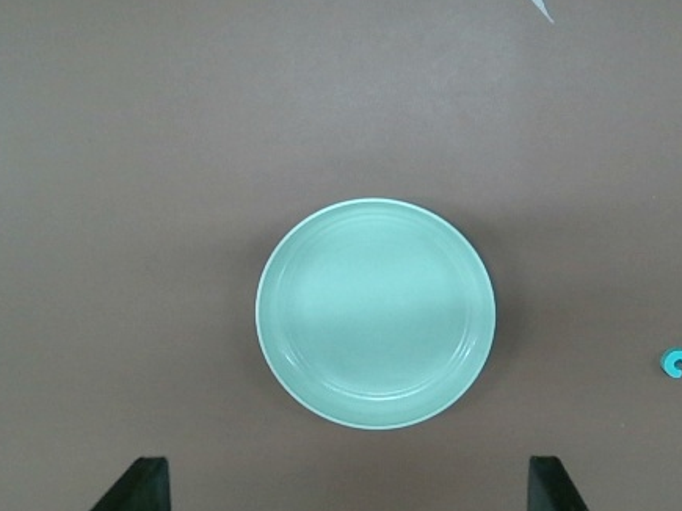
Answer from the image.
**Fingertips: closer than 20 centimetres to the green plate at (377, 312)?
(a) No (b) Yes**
(a)

